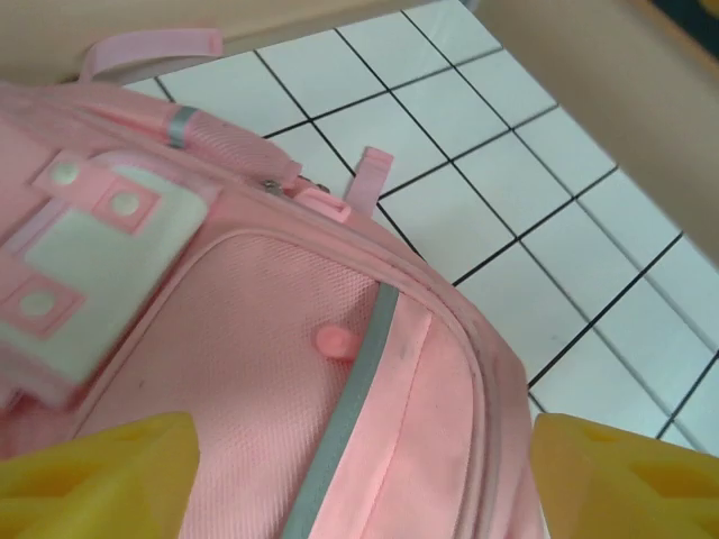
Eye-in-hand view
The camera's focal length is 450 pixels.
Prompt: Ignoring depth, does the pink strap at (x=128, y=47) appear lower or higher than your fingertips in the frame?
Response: higher

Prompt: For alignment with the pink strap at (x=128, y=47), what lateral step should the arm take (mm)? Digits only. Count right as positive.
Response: -198

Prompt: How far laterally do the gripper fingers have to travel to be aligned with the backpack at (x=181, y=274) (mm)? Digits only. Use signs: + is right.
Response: -83

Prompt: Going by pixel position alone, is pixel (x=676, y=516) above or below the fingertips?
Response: below

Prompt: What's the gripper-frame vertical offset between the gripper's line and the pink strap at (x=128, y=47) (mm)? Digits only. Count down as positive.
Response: -77

